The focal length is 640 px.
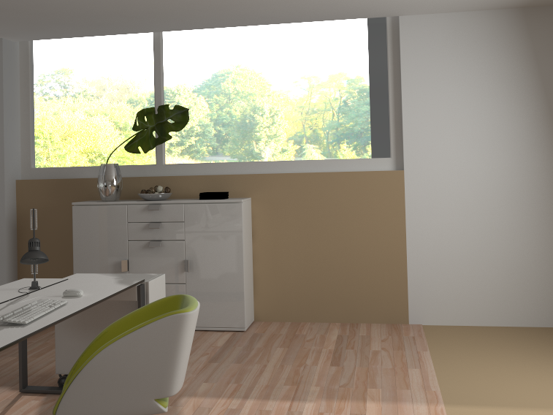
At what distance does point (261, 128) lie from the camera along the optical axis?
5.78 metres

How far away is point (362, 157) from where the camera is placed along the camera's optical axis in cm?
566

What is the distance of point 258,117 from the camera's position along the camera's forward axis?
5.78 m

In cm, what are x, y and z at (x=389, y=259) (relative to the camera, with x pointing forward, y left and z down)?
(557, -96, 43)

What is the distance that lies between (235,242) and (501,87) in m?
2.56

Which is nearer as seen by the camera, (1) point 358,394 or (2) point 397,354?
(1) point 358,394

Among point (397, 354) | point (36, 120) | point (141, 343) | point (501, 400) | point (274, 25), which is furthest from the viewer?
point (36, 120)

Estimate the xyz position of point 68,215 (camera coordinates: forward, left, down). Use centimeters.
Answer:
(601, 195, 8)

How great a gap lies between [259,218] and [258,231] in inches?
4.4

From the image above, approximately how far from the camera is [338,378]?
4209 mm

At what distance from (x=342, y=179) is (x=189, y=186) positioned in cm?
137

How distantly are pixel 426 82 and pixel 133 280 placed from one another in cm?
302

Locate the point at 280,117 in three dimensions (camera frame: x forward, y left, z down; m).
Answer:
(5.75, -0.03, -0.81)

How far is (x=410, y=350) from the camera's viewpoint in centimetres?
480

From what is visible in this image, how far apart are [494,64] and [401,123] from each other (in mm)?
901

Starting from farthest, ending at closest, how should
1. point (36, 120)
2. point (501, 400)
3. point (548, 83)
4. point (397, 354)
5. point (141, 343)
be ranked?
point (36, 120), point (548, 83), point (397, 354), point (501, 400), point (141, 343)

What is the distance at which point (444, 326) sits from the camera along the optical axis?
216 inches

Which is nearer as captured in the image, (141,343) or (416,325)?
(141,343)

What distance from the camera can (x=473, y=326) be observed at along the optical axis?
18.0 feet

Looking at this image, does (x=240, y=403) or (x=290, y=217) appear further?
(x=290, y=217)

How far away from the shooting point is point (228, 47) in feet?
19.0

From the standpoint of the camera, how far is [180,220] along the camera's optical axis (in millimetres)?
5446

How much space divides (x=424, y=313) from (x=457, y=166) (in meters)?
1.27
